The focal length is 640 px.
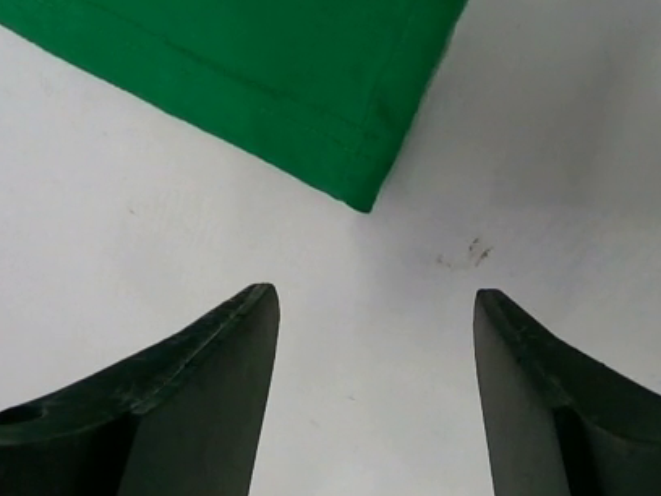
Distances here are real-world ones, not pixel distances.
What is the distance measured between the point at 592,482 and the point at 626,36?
0.102 metres

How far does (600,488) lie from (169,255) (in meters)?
0.184

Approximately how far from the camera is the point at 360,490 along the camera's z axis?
10.20 inches

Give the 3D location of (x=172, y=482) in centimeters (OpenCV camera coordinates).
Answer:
(-2.0, 3.0, 8.5)

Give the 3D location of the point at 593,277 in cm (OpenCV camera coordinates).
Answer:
(7.1, 0.8, 16.5)

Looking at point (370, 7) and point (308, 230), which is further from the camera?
point (308, 230)

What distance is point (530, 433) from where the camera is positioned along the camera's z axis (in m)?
0.095

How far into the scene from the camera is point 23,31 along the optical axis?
18.8 centimetres

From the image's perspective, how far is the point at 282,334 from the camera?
0.743 feet

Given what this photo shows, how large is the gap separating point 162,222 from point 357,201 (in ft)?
0.254

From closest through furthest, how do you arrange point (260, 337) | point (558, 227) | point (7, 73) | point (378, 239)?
point (260, 337) → point (558, 227) → point (378, 239) → point (7, 73)

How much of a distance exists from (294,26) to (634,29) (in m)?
0.080

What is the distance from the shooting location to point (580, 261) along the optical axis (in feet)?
0.539

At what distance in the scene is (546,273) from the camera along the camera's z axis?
17.0 cm

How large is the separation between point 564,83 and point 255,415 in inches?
3.98

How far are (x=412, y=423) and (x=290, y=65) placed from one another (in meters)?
0.132

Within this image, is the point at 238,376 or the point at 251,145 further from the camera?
the point at 251,145

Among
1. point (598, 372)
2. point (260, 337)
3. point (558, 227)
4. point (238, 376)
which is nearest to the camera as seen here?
point (598, 372)

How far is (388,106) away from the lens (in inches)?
6.25

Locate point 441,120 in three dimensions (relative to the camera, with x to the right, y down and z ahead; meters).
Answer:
(0.028, -0.032, 0.159)

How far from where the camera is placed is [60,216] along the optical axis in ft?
0.785

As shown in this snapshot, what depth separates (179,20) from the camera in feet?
0.552

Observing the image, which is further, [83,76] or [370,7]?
[83,76]
